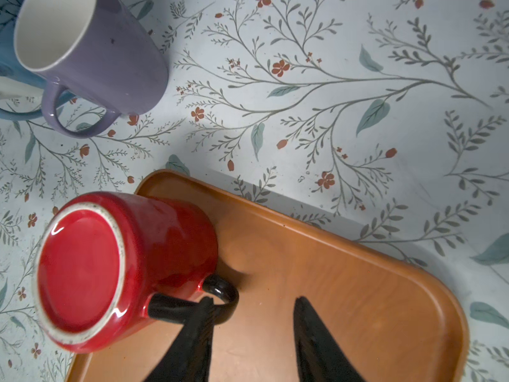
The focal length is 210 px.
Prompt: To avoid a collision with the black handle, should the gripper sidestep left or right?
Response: right

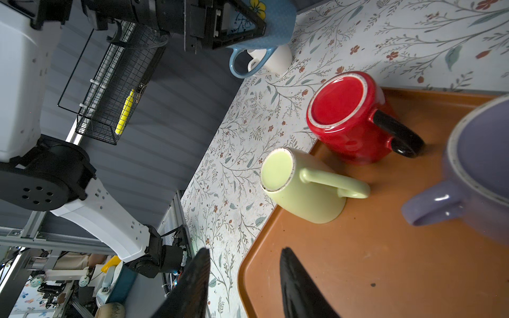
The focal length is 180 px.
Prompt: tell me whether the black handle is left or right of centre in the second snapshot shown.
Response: right

